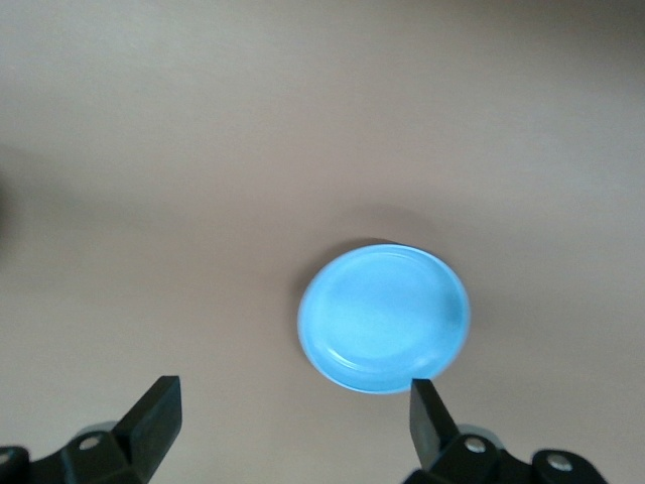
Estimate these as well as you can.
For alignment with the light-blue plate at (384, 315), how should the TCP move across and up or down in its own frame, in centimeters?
right 8.6 cm; down 6.3 cm
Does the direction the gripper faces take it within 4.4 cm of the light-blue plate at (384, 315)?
nope
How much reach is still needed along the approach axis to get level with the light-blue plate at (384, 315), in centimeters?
around 30.4 cm
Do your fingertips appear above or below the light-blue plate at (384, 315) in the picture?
below
